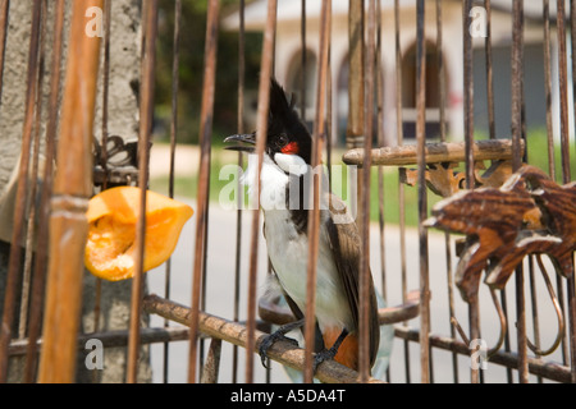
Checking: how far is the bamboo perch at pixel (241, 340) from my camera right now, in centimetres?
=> 49.9 cm
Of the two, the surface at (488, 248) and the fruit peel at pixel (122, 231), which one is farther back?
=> the fruit peel at pixel (122, 231)
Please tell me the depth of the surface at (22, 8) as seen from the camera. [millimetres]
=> 634 mm
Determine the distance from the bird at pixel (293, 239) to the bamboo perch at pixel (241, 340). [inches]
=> 3.2 in
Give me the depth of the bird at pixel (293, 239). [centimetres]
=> 56.1 cm
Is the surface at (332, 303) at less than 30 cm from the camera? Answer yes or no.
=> no
